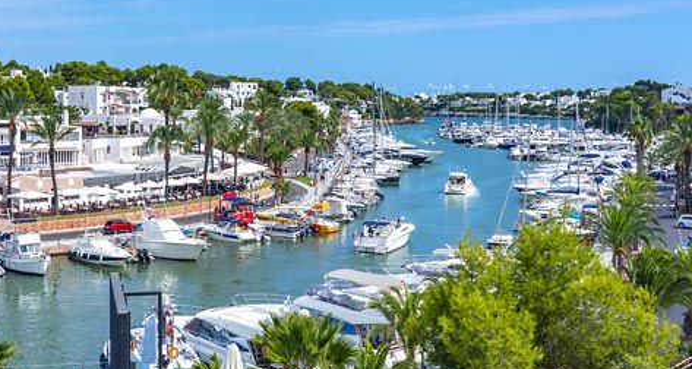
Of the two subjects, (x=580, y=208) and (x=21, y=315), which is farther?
(x=580, y=208)

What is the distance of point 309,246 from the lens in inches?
2170

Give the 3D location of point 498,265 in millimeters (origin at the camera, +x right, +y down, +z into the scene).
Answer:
(2456, 1311, 16422)

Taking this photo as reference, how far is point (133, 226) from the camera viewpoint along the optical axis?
176ft

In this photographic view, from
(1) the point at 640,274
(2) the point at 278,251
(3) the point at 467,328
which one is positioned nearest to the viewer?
(3) the point at 467,328

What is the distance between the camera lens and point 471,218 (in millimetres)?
68226

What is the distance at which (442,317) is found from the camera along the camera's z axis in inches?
613

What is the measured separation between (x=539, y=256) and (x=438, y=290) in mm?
1709

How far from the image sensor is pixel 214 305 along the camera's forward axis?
39913 millimetres

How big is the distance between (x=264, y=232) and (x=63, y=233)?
11002 mm

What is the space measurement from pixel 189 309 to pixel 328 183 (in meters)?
40.2

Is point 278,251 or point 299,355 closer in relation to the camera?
point 299,355

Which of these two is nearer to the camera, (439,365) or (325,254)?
(439,365)

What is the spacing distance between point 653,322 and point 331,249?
38.7 metres

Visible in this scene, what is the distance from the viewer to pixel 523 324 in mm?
15152

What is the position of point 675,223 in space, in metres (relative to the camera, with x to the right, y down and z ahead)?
(18.41, 2.17, 57.06)

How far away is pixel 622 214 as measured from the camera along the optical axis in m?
31.7

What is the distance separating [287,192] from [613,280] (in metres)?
54.1

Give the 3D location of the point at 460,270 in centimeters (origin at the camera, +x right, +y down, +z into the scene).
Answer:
(186, 139, 1654)

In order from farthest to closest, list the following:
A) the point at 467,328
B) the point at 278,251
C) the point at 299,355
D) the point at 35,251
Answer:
the point at 278,251 → the point at 35,251 → the point at 299,355 → the point at 467,328

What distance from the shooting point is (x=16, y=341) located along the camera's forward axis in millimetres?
32936

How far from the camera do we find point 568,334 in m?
15.7

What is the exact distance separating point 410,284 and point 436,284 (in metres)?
20.2
